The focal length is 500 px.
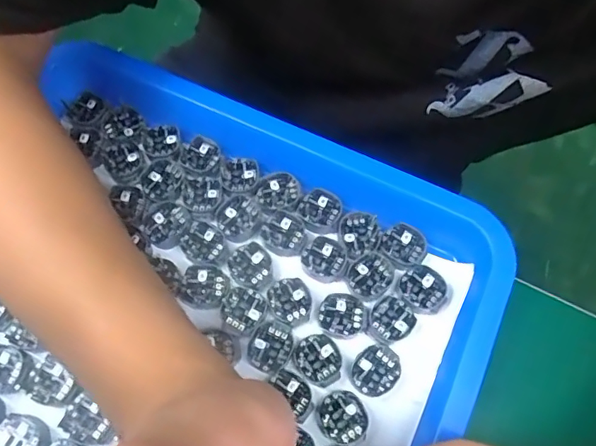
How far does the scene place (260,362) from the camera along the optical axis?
0.283m

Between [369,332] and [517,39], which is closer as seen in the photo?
[517,39]

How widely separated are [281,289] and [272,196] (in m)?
0.061

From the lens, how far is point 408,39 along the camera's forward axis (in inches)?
11.69

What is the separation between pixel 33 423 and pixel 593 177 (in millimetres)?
1155

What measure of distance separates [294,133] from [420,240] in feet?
0.357

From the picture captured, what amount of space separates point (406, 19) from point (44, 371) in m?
0.280

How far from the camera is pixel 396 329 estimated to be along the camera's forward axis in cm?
29.2

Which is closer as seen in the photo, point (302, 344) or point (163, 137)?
point (302, 344)

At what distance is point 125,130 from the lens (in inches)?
13.30

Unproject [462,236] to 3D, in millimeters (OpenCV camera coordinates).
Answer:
(98, 8, 301)

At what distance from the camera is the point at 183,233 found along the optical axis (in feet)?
1.020

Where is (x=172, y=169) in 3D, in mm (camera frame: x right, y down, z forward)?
(-82, -35, 329)

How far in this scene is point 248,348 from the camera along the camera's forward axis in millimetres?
285

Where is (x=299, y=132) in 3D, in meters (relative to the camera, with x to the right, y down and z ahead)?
(0.001, -0.061, 0.338)

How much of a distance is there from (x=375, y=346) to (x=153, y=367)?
0.150 metres

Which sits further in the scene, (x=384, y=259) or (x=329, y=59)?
(x=329, y=59)

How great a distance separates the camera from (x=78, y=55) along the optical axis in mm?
354

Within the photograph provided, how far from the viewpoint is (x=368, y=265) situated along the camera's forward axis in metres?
0.306

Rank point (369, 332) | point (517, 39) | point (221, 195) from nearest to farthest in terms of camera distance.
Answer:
point (517, 39) < point (369, 332) < point (221, 195)

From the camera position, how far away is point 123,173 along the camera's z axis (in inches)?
12.80

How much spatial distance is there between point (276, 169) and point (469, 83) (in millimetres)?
131

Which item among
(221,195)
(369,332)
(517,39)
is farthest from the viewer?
(221,195)
